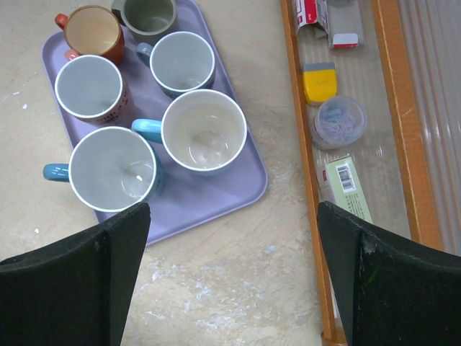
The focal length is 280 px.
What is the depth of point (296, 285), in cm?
36.4
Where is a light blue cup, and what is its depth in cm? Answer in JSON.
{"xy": [181, 61], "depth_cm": 33.2}
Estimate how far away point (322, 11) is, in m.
0.382
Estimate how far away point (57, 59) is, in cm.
37.8
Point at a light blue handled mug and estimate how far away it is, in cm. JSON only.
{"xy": [114, 169], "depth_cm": 32.5}
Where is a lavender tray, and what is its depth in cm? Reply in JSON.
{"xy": [192, 200], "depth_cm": 36.6}
